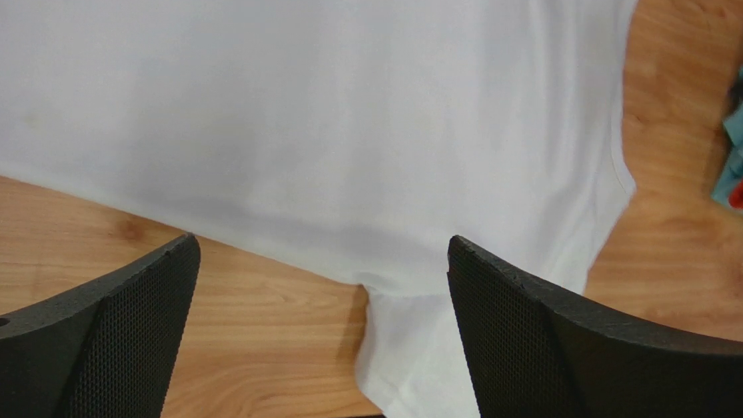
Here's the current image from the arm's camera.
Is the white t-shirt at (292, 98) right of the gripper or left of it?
Left.
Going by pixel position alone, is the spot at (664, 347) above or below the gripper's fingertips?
Below.
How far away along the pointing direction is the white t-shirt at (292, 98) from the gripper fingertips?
13.4 centimetres.
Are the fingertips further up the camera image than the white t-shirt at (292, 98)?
No.
